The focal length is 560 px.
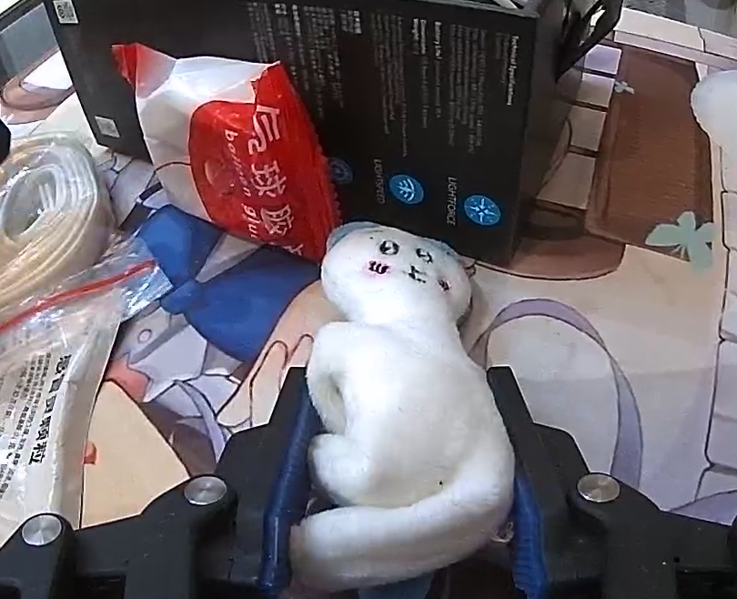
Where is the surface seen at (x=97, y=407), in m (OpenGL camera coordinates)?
(-0.076, -0.031, -0.142)

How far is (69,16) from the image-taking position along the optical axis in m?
0.16

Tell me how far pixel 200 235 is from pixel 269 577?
0.426 feet

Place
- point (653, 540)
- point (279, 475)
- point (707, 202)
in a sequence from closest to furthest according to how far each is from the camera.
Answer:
point (653, 540) < point (279, 475) < point (707, 202)

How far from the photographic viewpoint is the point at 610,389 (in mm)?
132

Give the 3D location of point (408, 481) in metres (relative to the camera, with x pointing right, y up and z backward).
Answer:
(0.006, -0.029, -0.086)

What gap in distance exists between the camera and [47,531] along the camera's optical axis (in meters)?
0.07

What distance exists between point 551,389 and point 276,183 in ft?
0.28

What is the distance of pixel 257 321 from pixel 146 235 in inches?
2.32

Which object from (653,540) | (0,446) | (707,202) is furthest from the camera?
(707,202)

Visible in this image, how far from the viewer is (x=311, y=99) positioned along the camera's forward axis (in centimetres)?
13.9

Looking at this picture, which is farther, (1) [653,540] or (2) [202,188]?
(2) [202,188]

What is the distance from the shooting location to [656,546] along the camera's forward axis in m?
0.06

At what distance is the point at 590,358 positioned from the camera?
0.451 feet

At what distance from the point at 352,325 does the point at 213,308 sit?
65mm

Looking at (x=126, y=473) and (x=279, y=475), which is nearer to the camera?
(x=279, y=475)

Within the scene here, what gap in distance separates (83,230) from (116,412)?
5.9cm

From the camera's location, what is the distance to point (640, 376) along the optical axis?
0.434 ft

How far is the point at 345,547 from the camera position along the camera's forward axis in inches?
3.20

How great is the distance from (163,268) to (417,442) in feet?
0.38

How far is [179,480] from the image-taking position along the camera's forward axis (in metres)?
0.13

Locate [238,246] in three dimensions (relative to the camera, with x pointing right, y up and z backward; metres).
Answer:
(-0.041, 0.016, -0.174)

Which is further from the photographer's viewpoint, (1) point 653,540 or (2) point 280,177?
(2) point 280,177
